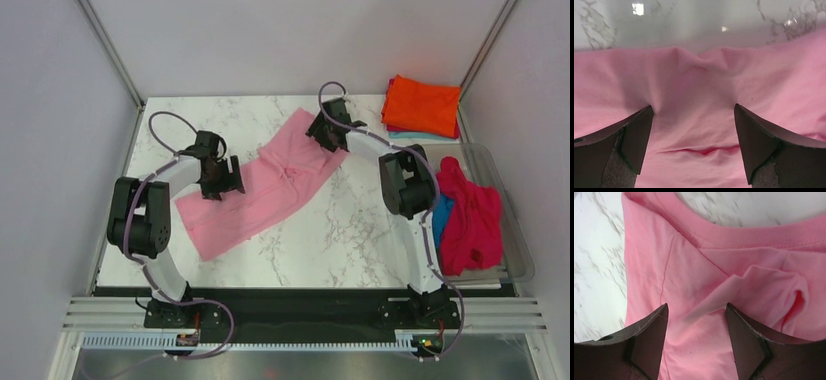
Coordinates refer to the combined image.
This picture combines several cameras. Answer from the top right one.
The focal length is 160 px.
The pink t-shirt at x=692, y=71 closer than 2.4 centimetres to the fingertips?
Answer:
No
